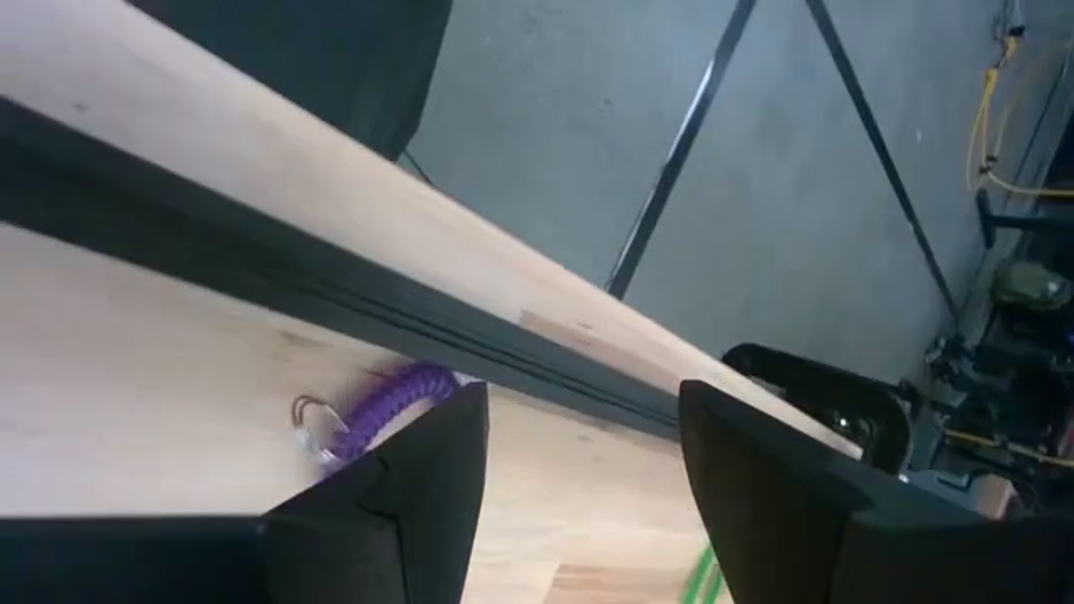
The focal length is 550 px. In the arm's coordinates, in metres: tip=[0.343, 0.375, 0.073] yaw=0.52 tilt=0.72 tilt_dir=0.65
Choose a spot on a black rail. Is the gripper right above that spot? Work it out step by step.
Black rail: pixel (252, 252)
Spot straight below the gripper: (437, 334)
Error right in the image ≈ -0.044 m
Error up in the image ≈ 0.028 m
Image right, in the arm's axes = (cos(yaw), sin(yaw)) = (cos(0.52), sin(0.52)) = (0.868, 0.497)
Image up, in the arm's axes = (-sin(yaw), cos(yaw)) = (-0.497, 0.868)
Move = error right × image right + error up × image up = -0.044 × (0.868, 0.497) + 0.028 × (-0.497, 0.868) = (-0.052, 0.002) m
New position = tip + move = (0.343, 0.375) + (-0.052, 0.002) = (0.291, 0.377) m
Length of the move = √((-0.052)² + 0.002²) = 0.052 m
Lined up (within 0.02 m)? 0.052 ≥ 0.02, so no
